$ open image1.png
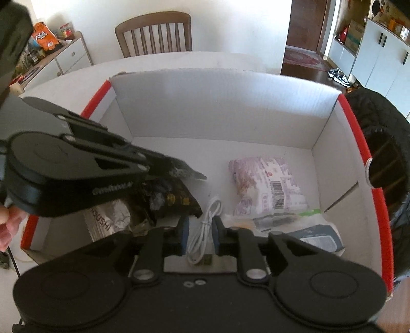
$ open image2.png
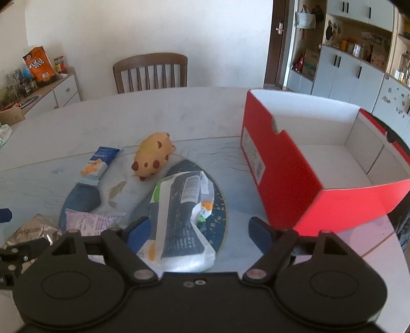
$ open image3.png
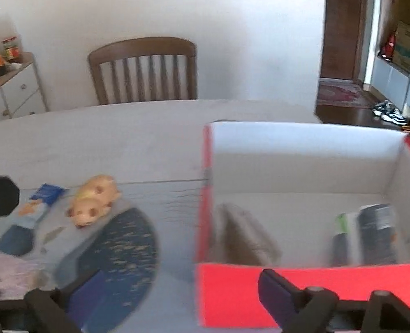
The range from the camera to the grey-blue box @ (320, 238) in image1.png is 12.9 cm.
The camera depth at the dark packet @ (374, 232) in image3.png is 28.7 cm.
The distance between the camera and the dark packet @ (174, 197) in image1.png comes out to 19.1 cm.
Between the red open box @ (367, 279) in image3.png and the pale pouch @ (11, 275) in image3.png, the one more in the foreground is the red open box.
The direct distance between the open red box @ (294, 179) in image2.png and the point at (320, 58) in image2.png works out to 261.9 cm.
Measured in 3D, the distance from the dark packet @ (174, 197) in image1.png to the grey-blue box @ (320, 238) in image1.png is 14.3 cm.
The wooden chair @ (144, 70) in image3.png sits 128.4 cm from the camera.
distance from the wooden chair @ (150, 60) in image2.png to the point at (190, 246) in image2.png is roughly 114.6 cm
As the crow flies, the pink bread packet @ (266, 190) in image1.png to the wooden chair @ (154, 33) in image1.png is 117.3 cm.
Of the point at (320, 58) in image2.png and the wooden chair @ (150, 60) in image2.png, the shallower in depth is the wooden chair @ (150, 60) in image2.png.
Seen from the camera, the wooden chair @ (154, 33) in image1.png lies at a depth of 88.8 cm.
